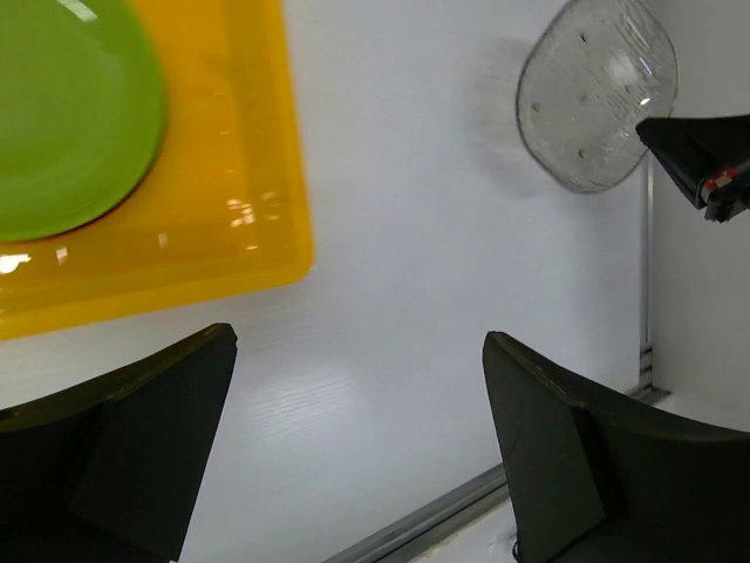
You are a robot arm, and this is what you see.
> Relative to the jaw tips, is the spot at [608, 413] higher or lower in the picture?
Lower
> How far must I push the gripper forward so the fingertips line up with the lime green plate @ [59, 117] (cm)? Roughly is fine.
14
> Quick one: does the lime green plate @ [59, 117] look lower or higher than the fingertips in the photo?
Higher
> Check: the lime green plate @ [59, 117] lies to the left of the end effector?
Yes
